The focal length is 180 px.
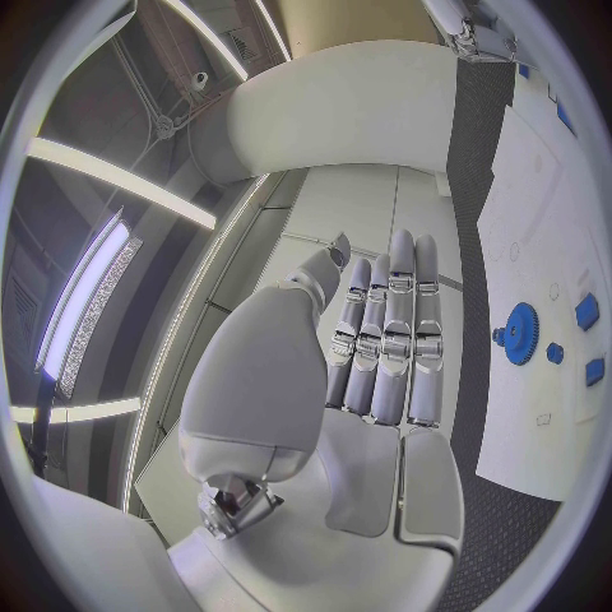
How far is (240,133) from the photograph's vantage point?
106.5cm

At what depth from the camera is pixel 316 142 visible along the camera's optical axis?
1048 mm

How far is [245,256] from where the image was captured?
1.564 meters

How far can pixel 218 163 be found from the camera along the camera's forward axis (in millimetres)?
1358

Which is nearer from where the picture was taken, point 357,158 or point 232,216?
point 357,158

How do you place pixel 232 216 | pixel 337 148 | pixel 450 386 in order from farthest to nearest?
1. pixel 232 216
2. pixel 337 148
3. pixel 450 386

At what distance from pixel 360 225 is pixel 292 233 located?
53.3 cm

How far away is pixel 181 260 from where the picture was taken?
1290mm

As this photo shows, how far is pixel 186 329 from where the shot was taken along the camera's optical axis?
48.59 inches

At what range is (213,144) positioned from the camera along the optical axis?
45.60 inches

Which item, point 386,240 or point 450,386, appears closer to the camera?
point 450,386

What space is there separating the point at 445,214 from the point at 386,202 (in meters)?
0.508

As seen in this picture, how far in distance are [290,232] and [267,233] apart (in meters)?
0.375

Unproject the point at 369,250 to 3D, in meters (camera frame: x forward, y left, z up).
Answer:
(1.127, -0.421, 0.317)

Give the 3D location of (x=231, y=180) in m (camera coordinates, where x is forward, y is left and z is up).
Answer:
(1.569, 0.830, 1.101)

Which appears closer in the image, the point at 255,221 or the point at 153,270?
the point at 153,270

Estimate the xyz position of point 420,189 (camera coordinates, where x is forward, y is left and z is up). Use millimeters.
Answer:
(1192, -980, 830)

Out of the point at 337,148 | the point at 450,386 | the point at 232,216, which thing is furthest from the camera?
the point at 232,216

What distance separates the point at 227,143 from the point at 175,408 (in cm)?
186.9

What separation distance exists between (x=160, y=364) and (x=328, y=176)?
1.929m

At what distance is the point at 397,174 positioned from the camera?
1.300 metres

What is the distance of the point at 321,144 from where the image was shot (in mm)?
1060

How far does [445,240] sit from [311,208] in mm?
1099
